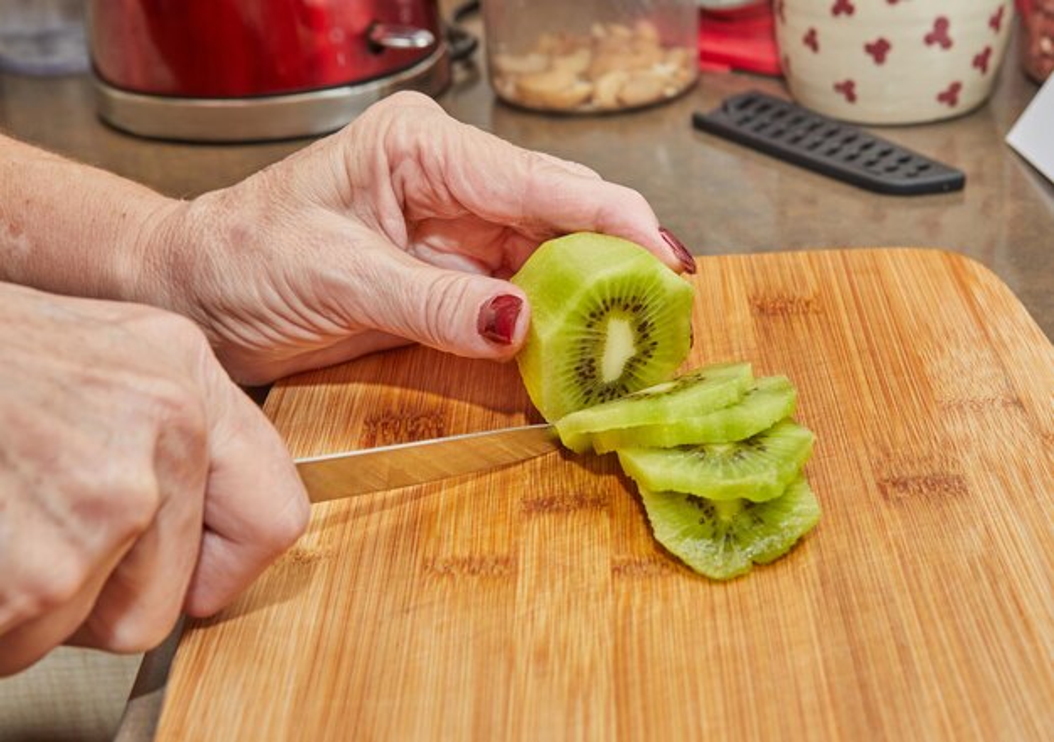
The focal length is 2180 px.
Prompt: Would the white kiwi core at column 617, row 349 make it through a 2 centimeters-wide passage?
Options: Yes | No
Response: Yes

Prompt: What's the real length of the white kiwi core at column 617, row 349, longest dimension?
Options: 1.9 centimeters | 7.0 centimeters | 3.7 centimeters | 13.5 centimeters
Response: 1.9 centimeters

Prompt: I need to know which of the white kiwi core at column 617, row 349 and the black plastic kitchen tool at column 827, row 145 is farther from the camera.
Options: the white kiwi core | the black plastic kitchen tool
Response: the black plastic kitchen tool

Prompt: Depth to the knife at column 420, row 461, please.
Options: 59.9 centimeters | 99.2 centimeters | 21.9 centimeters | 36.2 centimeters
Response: 59.9 centimeters

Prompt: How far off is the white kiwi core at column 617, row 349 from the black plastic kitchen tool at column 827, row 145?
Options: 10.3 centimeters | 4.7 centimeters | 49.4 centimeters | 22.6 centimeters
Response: 22.6 centimeters

